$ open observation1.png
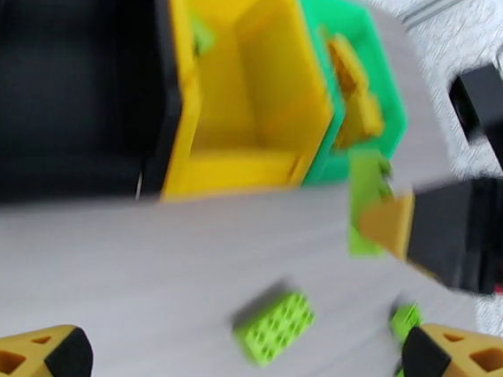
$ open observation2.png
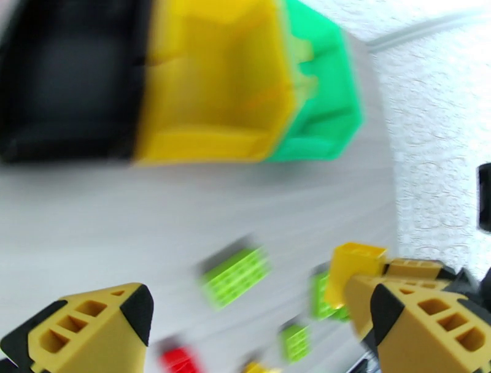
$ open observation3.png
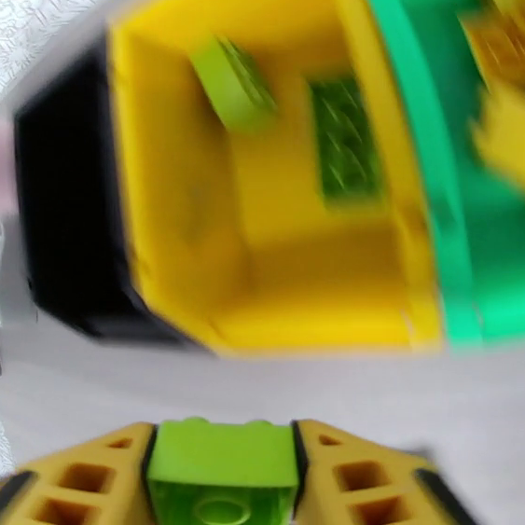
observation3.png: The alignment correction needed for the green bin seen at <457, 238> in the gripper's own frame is 62 mm to the right and 41 mm up.
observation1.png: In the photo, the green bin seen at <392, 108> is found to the right of the gripper.
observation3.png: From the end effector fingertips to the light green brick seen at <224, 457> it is 15 mm.
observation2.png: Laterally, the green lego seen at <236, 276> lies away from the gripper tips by 17 mm to the left.
